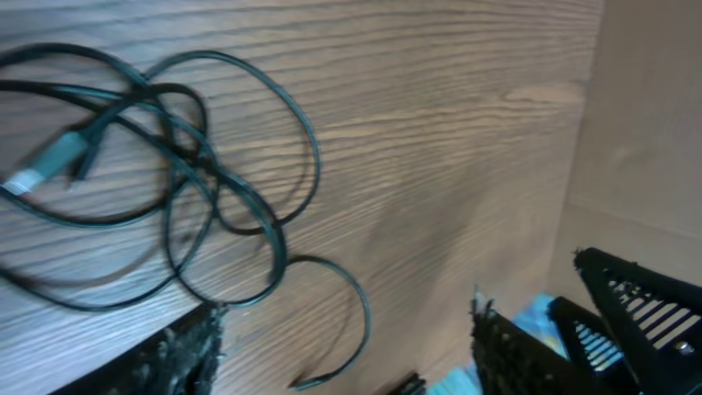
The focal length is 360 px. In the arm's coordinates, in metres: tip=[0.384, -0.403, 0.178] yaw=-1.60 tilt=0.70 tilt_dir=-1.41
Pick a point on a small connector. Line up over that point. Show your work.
Small connector: pixel (64, 149)
Spot straight below the gripper: (169, 176)
Error right in the picture ≈ -0.050 m
Error up in the picture ≈ 0.024 m
Picture right, in the arm's axes = (cos(yaw), sin(yaw)) = (cos(-1.60), sin(-1.60)) = (-0.029, -1.000)
Picture up, in the arm's axes = (-sin(yaw), cos(yaw)) = (1.000, -0.029)
Move = error right × picture right + error up × picture up = -0.050 × (-0.029, -1.000) + 0.024 × (1.000, -0.029) = (0.025, 0.049) m
Goal = tip + move = (0.384, -0.403) + (0.025, 0.049) = (0.409, -0.354) m
Length of the move = √(0.025² + 0.049²) = 0.055 m
Lined up to begin with (within 0.02 m)? 0.055 ≥ 0.02, so no
